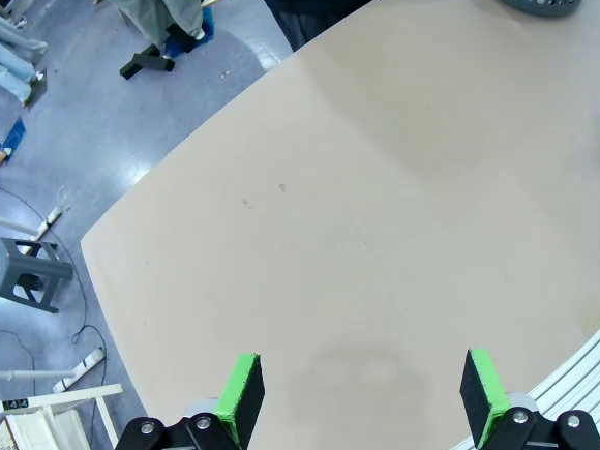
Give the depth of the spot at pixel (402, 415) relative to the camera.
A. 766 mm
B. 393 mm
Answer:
B
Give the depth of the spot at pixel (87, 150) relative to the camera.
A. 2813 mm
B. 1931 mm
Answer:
B
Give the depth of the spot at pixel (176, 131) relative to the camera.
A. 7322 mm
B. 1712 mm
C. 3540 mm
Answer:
B
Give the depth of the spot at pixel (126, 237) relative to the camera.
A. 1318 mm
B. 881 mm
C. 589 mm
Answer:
C
